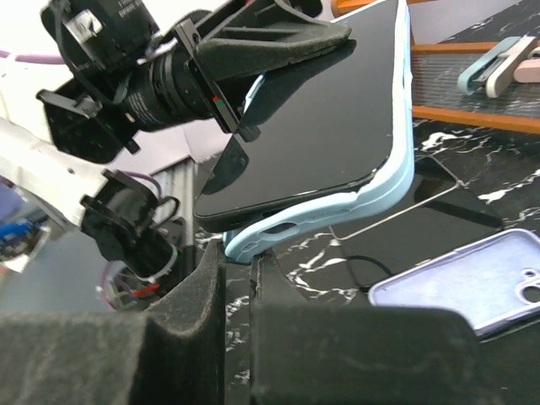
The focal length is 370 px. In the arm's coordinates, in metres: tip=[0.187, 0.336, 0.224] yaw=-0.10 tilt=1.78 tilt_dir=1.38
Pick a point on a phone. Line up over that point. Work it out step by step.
Phone: at (318, 126)
Spot straight below the gripper: (243, 249)
Error right in the picture ≈ 0.045 m
Error up in the picture ≈ 0.004 m
Picture right, in the arm's axes = (cos(yaw), sin(yaw)) = (cos(-0.10), sin(-0.10)) = (0.995, -0.100)
Picture up, in the arm's axes = (-sin(yaw), cos(yaw)) = (0.100, 0.995)
Move = error right × picture right + error up × picture up = 0.045 × (0.995, -0.100) + 0.004 × (0.100, 0.995) = (0.045, -0.001) m
New position = tip + move = (0.187, 0.336) + (0.045, -0.001) = (0.232, 0.335) m
Distance to move = √(0.045² + (-0.001)²) = 0.045 m
Lined up before moving (within 0.02 m)? 0.045 ≥ 0.02, so no
